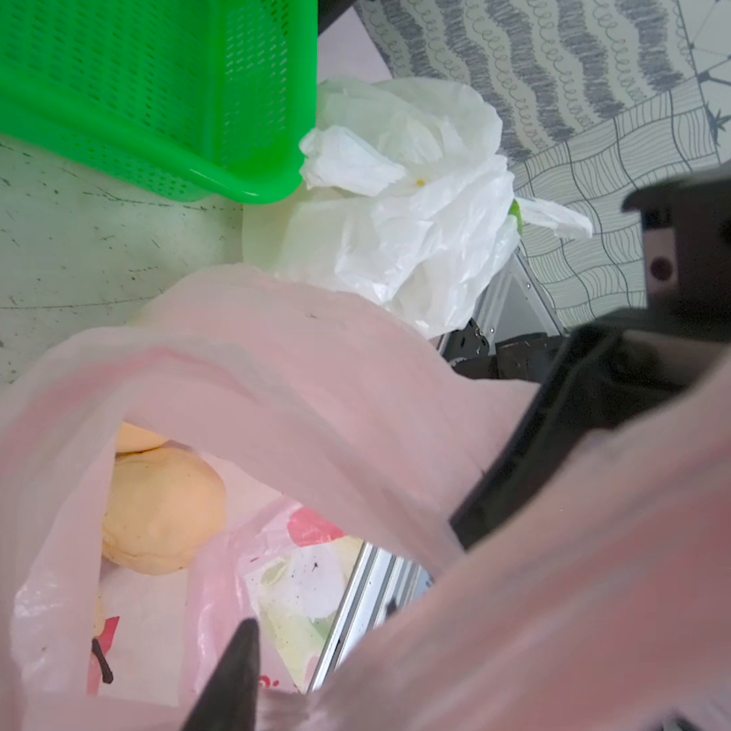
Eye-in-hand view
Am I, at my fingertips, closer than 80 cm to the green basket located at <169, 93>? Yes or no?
yes
